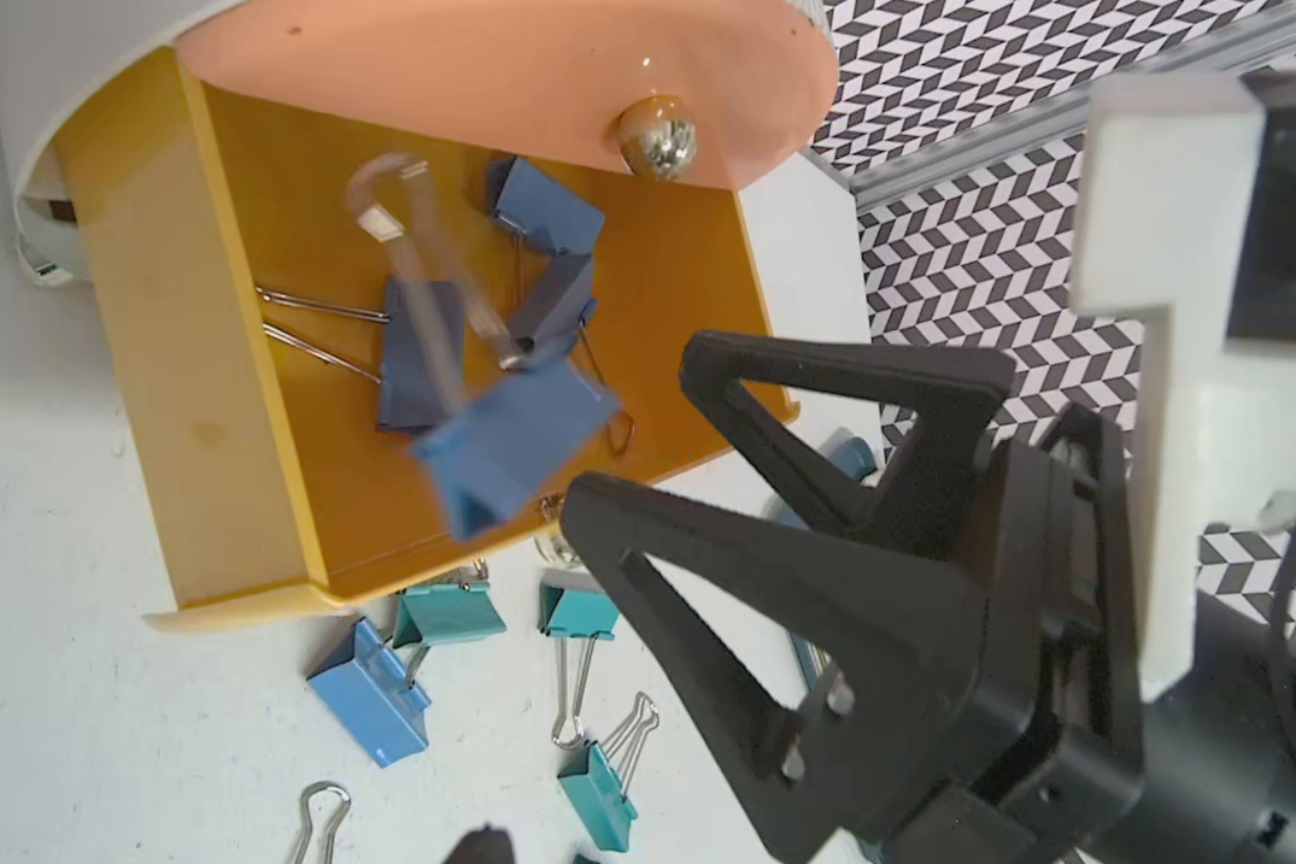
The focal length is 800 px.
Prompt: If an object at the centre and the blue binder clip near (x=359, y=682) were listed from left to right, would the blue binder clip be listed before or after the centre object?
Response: Before

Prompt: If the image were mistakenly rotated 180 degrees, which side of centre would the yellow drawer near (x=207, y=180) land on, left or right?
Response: Right

